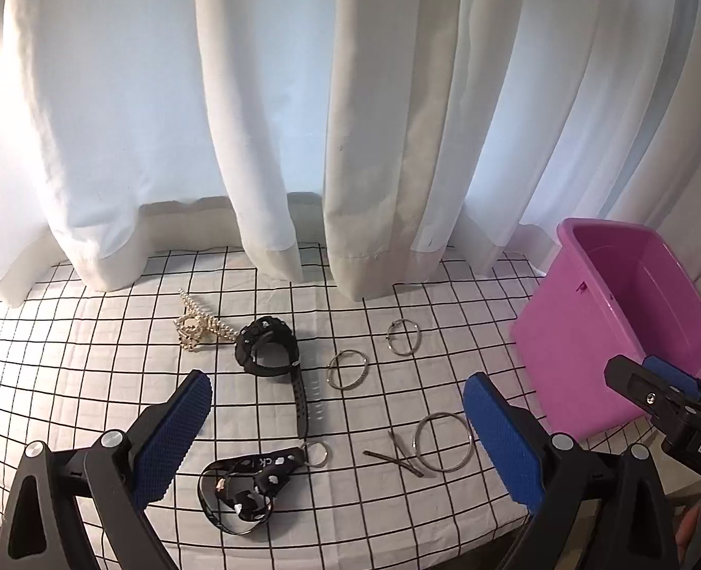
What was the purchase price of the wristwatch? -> The photo cannot show this.
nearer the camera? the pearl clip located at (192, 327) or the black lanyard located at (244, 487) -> the black lanyard
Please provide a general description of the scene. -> Several small accessories, including a black watch, a black lanyard, metal rings and a pearl-beaded item, are spread out in front of pale curtains. A pink plastic bin stands to the right. Dark gripper fingers with blue pads extend into view from the lower edges.
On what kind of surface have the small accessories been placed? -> They are resting on a white cloth with a black grid pattern.
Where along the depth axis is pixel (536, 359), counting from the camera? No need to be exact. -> 14 inches
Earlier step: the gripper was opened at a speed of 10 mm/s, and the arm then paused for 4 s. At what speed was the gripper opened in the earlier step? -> The gripper was opened at a speed of 10 mm/s.
